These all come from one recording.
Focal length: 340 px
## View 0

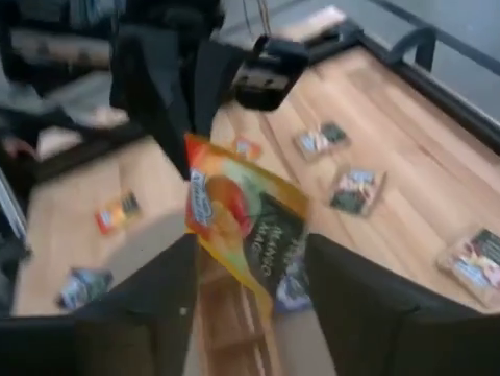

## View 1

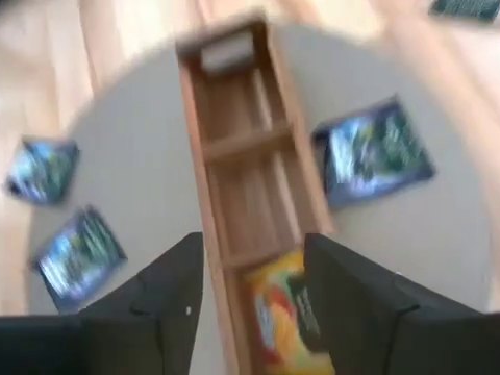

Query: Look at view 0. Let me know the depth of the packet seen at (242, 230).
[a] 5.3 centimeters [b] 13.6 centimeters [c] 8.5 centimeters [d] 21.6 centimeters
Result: [b]
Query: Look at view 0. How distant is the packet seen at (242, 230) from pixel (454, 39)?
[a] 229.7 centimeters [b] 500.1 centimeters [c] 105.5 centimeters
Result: [a]
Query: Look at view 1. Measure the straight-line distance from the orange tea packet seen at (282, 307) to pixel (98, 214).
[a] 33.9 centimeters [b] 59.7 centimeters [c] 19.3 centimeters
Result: [c]
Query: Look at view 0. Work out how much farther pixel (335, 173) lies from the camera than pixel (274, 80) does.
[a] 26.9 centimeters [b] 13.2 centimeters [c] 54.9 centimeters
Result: [a]
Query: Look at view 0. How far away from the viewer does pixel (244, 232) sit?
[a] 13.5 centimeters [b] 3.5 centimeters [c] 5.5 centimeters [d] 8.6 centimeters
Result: [a]
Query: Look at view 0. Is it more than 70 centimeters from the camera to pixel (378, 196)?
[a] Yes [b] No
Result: [b]
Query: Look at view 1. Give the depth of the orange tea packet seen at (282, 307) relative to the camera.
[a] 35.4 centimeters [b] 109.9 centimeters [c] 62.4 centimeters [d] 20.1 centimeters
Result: [d]
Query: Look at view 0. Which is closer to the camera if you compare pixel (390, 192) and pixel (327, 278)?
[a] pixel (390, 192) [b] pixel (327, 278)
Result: [b]
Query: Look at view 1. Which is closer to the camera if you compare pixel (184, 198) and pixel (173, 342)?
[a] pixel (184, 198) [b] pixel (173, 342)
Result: [b]
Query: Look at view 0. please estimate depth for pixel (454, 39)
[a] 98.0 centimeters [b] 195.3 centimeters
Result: [b]
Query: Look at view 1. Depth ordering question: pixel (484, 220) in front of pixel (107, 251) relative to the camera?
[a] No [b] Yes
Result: [b]
